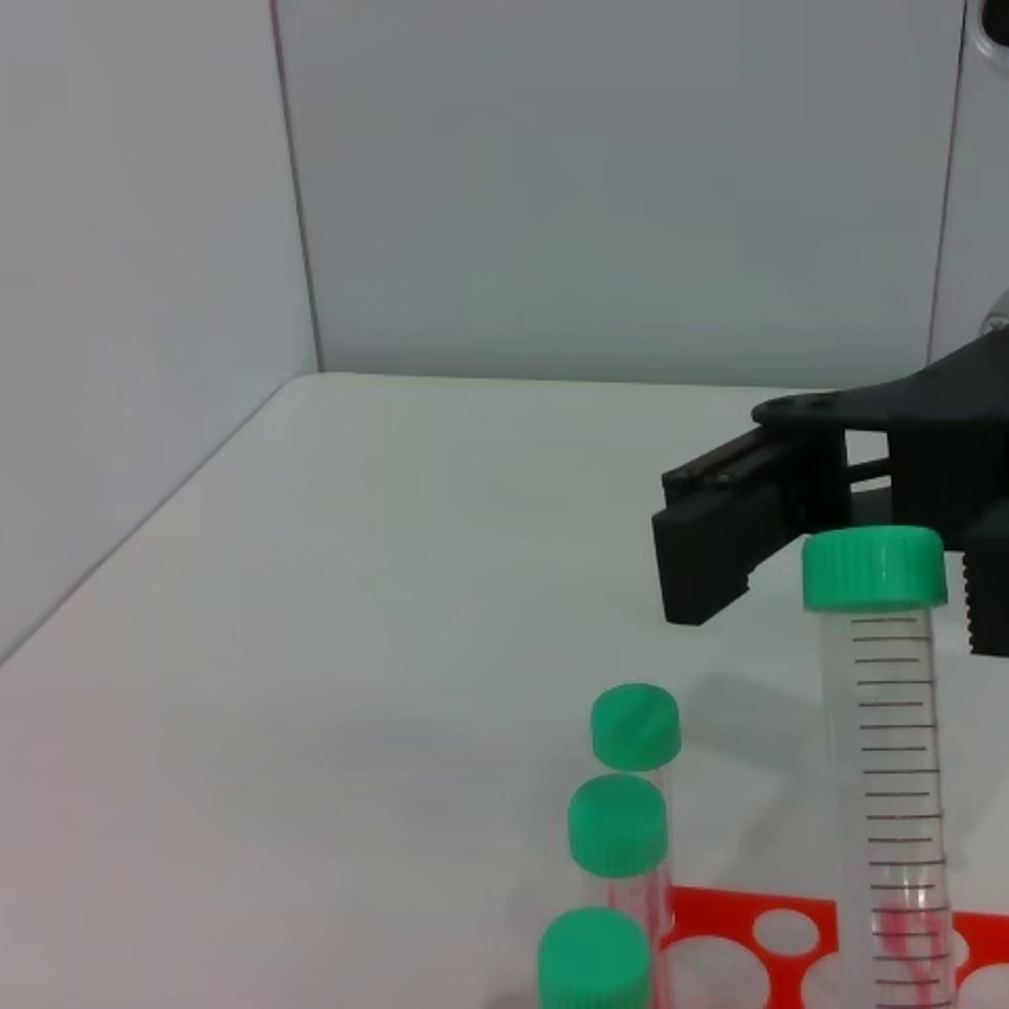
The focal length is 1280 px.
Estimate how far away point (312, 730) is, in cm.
47.5
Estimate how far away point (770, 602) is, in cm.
55.1
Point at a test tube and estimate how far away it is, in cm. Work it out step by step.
Location: (614, 820)
Edges: (584, 892), (662, 890)
Apparent span = √((662 - 584)² + (892 - 890)²) = 78 px
True span ≈ 1.7 cm
Distance = focal length × true span / apparent span = 1280 × 1.7 / 78 = 27.9 cm
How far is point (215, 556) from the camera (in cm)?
58.9
